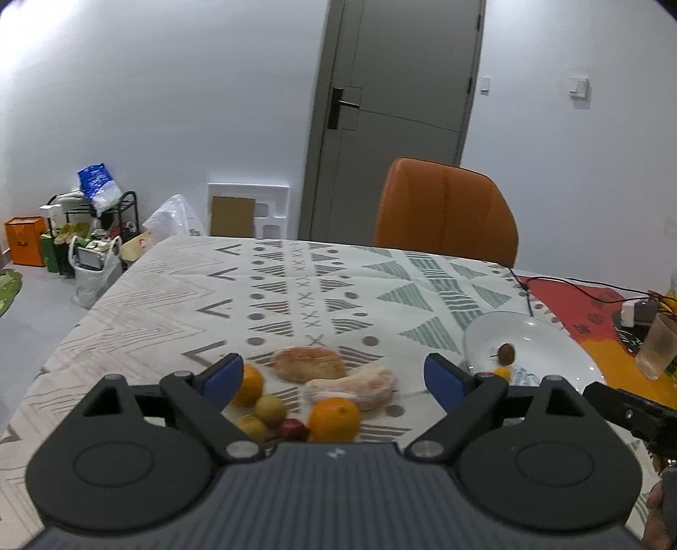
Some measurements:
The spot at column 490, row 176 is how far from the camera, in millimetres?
The spot at column 490, row 176 sits about 1383 millimetres away.
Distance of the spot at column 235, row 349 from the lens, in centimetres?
It's about 29.3 centimetres away.
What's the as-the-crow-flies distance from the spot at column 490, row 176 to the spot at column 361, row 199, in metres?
About 0.724 metres, straight-line.
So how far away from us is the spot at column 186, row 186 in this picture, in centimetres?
Depth: 156.3 centimetres.
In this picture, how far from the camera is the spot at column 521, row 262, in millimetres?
Roughly 1181 millimetres.
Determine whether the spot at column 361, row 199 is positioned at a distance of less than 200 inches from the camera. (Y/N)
Y
